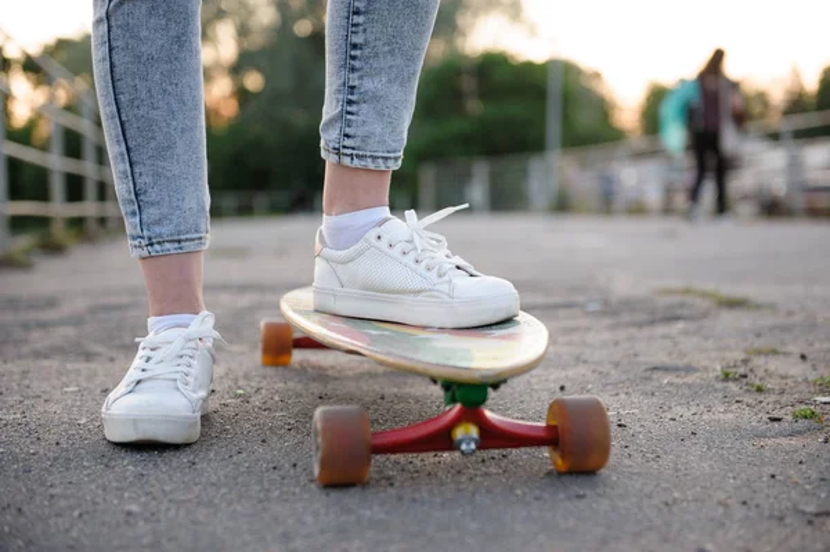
Operator: How far is the white sock @ (350, 226) to the longboard @ (457, 382) in m? Just the number.
Robot: 0.32
Operator: What is the distance between the camera and the point at (417, 285) in m? Just the number.
Robot: 1.42
Operator: From this vantage point, how far off is the longboard @ (457, 382) in m? Just the number.
Robot: 1.23
Operator: Tell me the distance from the camera to the white sock @ (350, 226). (in m) Just the number.
Robot: 1.48
Operator: distance camera the point at (465, 367)
(in m) Just the number.
Robot: 1.22
Operator: How distant is the shoelace @ (172, 352) from the white sneaker @ (408, 278) in m? Just the number.
Robot: 0.29
Operator: Quick one: depth of the shoelace @ (172, 352) in m? Just the number.
Robot: 1.42
